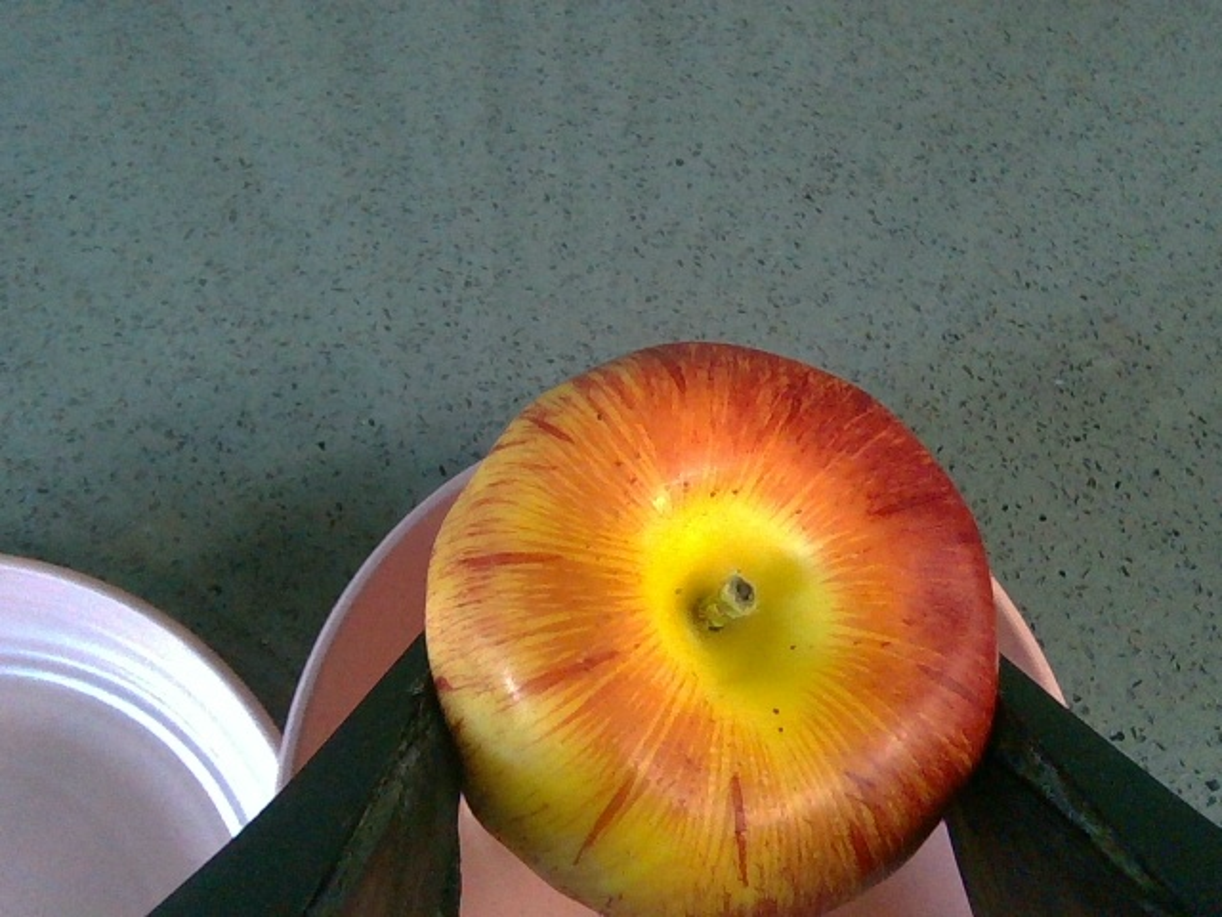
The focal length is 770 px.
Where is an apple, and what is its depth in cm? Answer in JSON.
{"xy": [711, 619], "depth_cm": 8.1}
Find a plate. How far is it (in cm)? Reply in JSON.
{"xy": [138, 753], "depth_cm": 16.1}
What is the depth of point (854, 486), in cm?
8.3
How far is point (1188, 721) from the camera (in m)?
0.19
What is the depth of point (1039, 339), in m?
0.24
